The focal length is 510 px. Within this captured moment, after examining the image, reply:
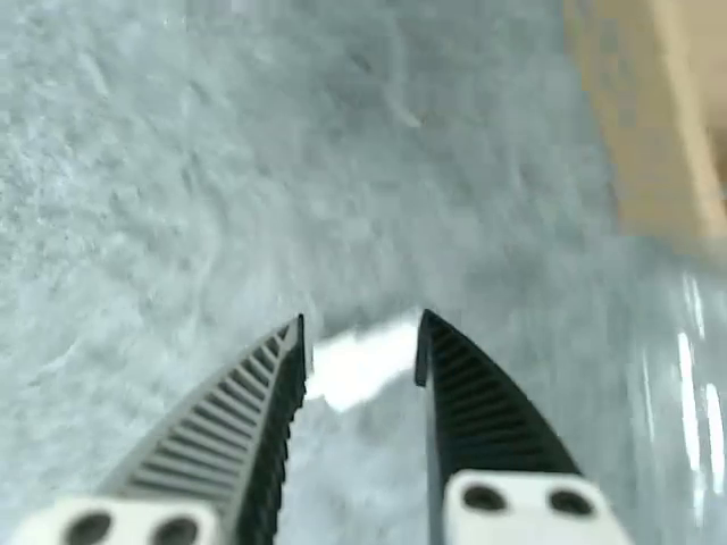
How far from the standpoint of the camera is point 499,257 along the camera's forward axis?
0.18 meters

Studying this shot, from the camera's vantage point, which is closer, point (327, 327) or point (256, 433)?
point (256, 433)

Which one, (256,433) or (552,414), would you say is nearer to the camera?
(256,433)

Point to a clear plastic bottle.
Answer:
(687,380)

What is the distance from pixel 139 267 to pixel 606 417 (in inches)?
6.99

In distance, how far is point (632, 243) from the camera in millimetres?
174

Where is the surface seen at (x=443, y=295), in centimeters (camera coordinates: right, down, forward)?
(2.9, 0.7, 18.2)

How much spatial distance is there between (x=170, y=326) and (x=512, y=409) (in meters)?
0.14

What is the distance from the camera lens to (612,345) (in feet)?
0.60

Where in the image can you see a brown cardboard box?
(643, 114)

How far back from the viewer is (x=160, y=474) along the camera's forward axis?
3.28 inches

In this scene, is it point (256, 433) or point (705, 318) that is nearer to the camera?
point (256, 433)

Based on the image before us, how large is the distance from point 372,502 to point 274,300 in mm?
89

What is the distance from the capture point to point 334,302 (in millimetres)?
184

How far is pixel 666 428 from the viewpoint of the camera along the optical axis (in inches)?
7.37

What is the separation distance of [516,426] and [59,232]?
0.17m

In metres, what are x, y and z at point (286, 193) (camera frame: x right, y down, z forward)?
(-0.026, -0.028, 0.176)

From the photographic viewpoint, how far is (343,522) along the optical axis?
0.20 meters

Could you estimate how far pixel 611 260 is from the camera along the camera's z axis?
0.17m
